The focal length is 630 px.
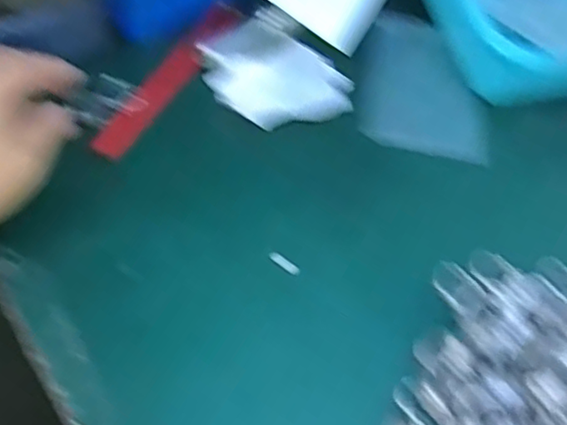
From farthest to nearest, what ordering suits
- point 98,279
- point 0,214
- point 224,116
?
point 224,116, point 98,279, point 0,214

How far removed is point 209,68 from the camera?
1.419 ft

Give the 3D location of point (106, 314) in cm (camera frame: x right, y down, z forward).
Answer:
(-9.8, 5.7, 35.3)

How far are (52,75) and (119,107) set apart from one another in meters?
0.058

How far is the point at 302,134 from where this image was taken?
423mm

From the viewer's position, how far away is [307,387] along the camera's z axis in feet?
1.230

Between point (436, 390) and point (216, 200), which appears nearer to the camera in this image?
point (436, 390)

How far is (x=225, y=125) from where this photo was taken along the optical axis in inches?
16.24

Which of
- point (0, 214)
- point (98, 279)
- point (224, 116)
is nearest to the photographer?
point (0, 214)

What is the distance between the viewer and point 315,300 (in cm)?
38.3

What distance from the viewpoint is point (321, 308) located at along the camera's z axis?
15.11 inches

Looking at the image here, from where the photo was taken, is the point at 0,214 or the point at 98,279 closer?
the point at 0,214

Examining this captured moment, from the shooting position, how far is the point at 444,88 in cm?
45.6

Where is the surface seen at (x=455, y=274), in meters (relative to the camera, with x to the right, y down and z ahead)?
(0.101, 0.037, 0.370)

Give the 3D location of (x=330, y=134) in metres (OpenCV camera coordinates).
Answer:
(0.032, -0.053, 0.426)

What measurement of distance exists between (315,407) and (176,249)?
0.125 metres

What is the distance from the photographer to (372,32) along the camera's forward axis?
0.474 meters

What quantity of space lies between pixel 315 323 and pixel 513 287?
11.7 centimetres

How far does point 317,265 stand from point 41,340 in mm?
162

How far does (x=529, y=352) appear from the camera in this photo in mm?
342

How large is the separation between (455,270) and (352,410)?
10.4 centimetres

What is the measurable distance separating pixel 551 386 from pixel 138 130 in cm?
28.4
